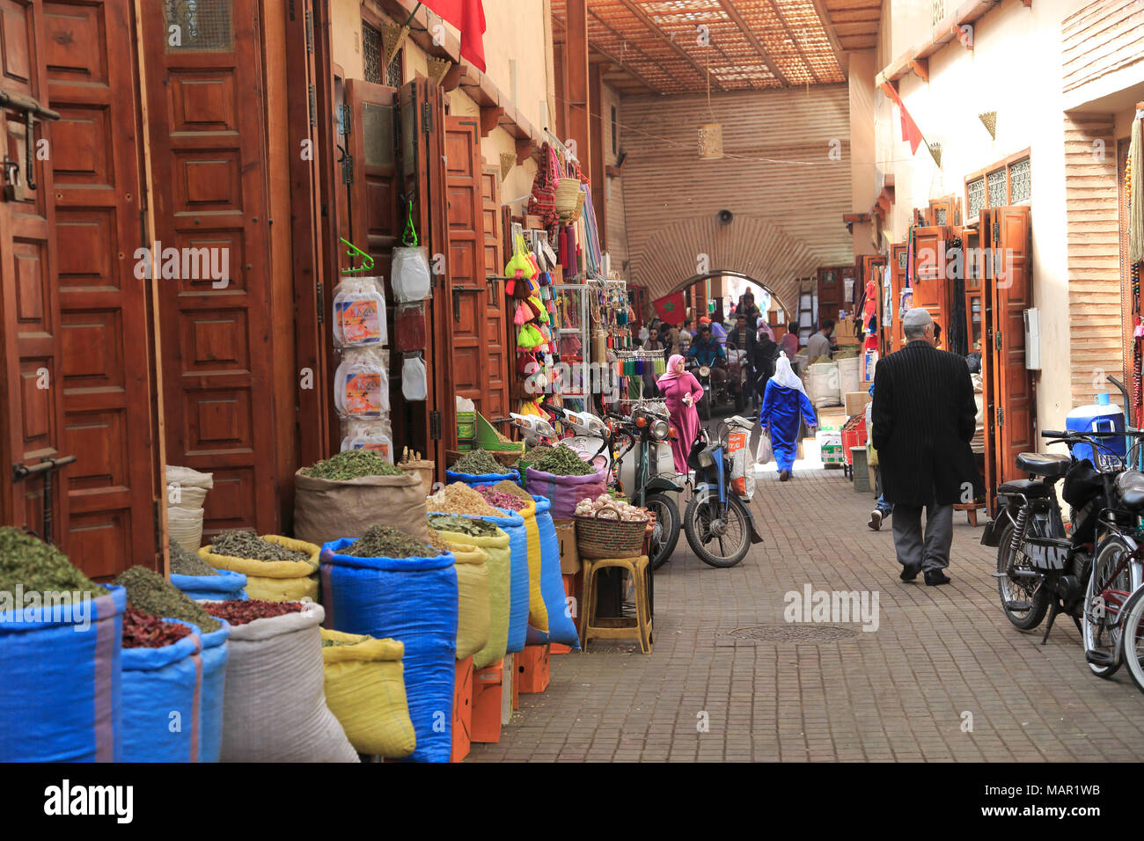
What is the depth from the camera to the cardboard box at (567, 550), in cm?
767.2
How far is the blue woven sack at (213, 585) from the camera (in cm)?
456.6
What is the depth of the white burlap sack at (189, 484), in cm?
570.7
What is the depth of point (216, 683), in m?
3.55
